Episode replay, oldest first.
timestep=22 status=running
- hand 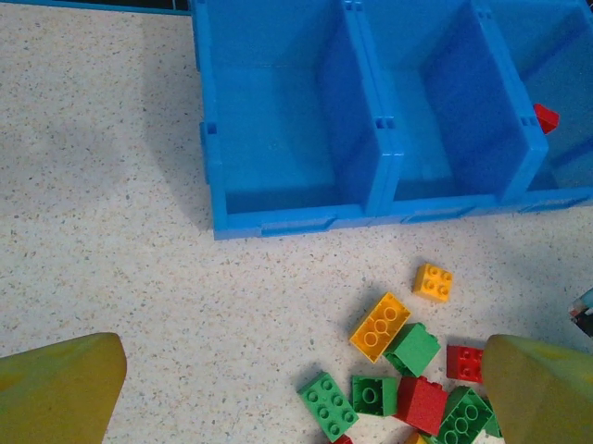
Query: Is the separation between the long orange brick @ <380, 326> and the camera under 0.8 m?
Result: Yes.
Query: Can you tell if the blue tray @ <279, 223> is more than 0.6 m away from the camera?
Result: No.
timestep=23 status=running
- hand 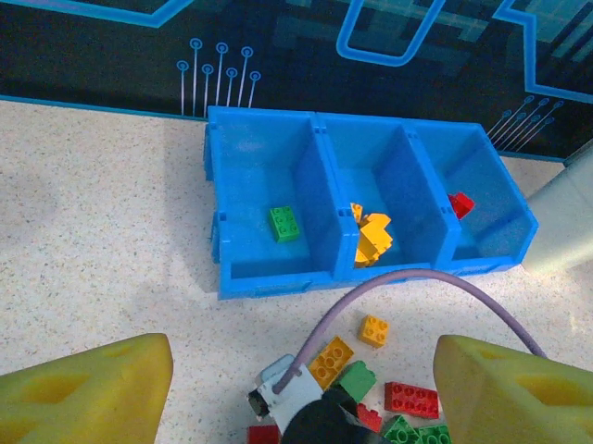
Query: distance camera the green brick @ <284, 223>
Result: Measured from the camera, the green brick @ <284, 223> is 0.519 m away.
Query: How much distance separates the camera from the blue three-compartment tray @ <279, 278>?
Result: Relative to the camera, the blue three-compartment tray @ <279, 278> sits at a depth of 0.437 m.
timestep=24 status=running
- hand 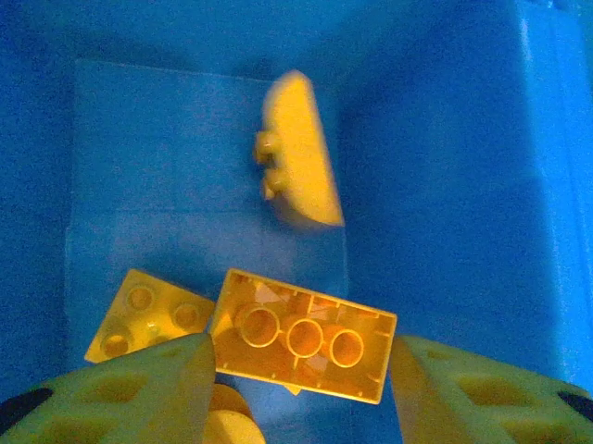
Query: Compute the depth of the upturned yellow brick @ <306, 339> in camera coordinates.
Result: Relative to the camera, the upturned yellow brick @ <306, 339> sits at a depth of 0.120 m.
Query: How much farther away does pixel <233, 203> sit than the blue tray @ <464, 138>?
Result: In this image, pixel <233, 203> is behind the blue tray @ <464, 138> by roughly 0.065 m.
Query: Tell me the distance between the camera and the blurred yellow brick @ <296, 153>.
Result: The camera sees the blurred yellow brick @ <296, 153> at a depth of 0.155 m.
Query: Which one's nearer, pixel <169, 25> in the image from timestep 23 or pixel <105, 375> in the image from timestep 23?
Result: Depth-wise, of pixel <169, 25> in the image from timestep 23 and pixel <105, 375> in the image from timestep 23, the nearer is pixel <105, 375> in the image from timestep 23.
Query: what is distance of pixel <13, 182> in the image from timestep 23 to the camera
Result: The camera is separated from pixel <13, 182> in the image from timestep 23 by 0.468 m.
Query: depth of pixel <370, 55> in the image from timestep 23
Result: The estimated depth of pixel <370, 55> in the image from timestep 23 from the camera is 0.566 m.
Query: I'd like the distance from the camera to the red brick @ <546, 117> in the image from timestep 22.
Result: In camera coordinates, the red brick @ <546, 117> in the image from timestep 22 has a depth of 0.419 m.
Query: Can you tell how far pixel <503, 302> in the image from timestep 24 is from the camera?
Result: The distance from the camera to pixel <503, 302> in the image from timestep 24 is 0.096 m.
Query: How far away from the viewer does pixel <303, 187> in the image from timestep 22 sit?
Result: The camera sees pixel <303, 187> in the image from timestep 22 at a depth of 0.401 m.
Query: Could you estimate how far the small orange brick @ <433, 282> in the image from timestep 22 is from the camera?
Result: The range from the camera to the small orange brick @ <433, 282> in the image from timestep 22 is 0.371 m.
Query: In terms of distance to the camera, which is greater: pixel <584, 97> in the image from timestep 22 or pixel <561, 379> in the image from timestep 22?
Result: Comparing how far pixel <584, 97> in the image from timestep 22 and pixel <561, 379> in the image from timestep 22 are from the camera, the farther is pixel <584, 97> in the image from timestep 22.
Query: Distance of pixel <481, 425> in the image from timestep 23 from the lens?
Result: Along the camera's viewing axis, pixel <481, 425> in the image from timestep 23 is 0.071 m out.
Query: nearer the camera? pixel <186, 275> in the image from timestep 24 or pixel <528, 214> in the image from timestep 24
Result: Out of pixel <186, 275> in the image from timestep 24 and pixel <528, 214> in the image from timestep 24, closest to the camera is pixel <528, 214> in the image from timestep 24.
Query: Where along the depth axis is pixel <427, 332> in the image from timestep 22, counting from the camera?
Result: Pixel <427, 332> in the image from timestep 22 appears at a camera distance of 0.375 m.
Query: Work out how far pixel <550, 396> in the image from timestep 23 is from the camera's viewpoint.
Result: Measured from the camera, pixel <550, 396> in the image from timestep 23 is 0.070 m away.
